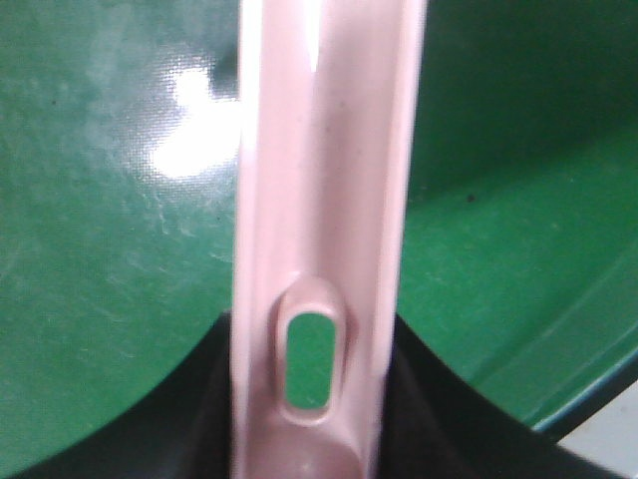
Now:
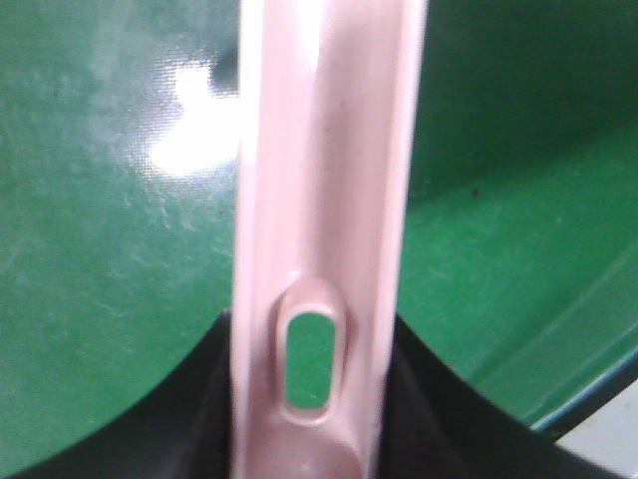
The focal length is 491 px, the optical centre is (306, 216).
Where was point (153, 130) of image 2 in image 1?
[151, 136]
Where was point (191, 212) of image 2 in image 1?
[189, 217]
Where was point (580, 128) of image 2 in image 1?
[575, 134]
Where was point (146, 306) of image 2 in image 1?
[144, 312]
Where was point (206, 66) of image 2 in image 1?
[205, 73]
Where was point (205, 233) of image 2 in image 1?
[203, 238]
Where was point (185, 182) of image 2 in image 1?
[183, 188]
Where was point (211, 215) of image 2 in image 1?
[209, 221]
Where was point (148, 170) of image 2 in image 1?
[146, 176]
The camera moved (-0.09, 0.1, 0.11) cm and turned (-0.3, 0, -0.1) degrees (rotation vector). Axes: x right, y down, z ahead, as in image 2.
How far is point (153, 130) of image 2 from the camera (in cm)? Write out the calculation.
Match in image 1: (151, 136)
Lens distortion: small
With the camera's turn undone = (151, 136) rotated by (0.3, 0, 0.1) degrees = (151, 133)
Parallax in y = 133 - 130 = 3 px, too small to triangulate
Estimated depth ≈ 16.9 cm
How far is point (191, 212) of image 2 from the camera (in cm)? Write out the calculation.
Match in image 1: (189, 217)
Lens distortion: small
With the camera's turn undone = (189, 217) rotated by (0.3, 0, 0.1) degrees = (189, 214)
Parallax in x = 189 - 191 = -2 px, too small to triangulate
Estimated depth ≈ 18.3 cm
